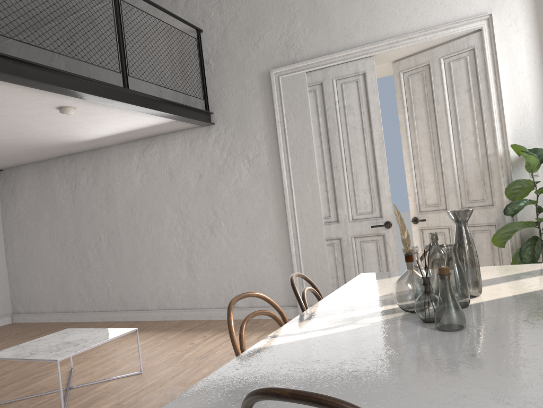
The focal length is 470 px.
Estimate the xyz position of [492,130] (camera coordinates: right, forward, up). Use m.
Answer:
(2.18, 4.62, 0.76)

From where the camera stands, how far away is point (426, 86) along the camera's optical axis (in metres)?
5.12

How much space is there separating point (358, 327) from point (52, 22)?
7.06 meters

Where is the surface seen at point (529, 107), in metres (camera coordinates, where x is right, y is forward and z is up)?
(2.45, 4.47, 0.96)

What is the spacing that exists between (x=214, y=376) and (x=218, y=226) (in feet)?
15.0

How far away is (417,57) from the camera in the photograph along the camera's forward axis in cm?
516

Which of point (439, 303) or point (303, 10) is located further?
point (303, 10)

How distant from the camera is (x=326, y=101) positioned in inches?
209

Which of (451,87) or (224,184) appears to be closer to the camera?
(451,87)

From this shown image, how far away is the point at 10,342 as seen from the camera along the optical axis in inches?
239

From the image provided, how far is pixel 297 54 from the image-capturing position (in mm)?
5422

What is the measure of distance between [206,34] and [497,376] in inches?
220

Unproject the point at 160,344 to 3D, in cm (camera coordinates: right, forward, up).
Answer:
(-119, 505, -146)

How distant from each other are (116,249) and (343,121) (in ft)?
12.0

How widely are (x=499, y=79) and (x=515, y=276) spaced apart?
2.81 meters

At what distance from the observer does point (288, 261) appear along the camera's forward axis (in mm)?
5563

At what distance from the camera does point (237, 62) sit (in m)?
5.75

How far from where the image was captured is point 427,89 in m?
5.12

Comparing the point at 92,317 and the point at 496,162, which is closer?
the point at 496,162

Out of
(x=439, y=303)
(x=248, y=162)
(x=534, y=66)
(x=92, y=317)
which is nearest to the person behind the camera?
(x=439, y=303)

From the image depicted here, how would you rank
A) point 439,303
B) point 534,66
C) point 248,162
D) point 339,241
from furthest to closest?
point 248,162 → point 339,241 → point 534,66 → point 439,303

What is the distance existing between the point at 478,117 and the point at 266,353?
4.04 metres

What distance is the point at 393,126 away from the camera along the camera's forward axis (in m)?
44.5
